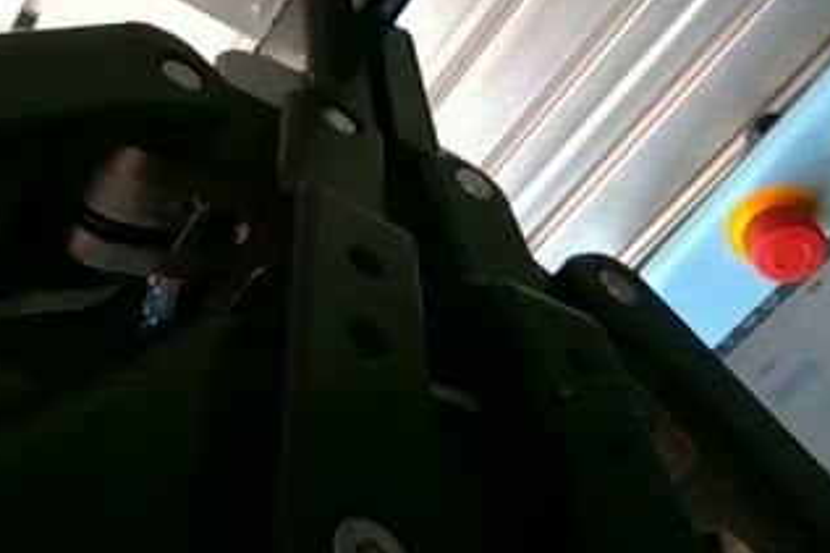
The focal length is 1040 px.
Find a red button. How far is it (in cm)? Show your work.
Location: (786, 245)
Opposite edges: (768, 211), (802, 279)
Apparent span = sqrt((802 - 768)^2 + (279 - 211)^2) = 76 px
Real span ≈ 2.9 cm
Depth = focal length * real span / apparent span = 1040 * 2.9 / 76 = 39.7 cm
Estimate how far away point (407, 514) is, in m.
0.073
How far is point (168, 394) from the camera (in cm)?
8.1
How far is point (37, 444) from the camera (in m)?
0.071
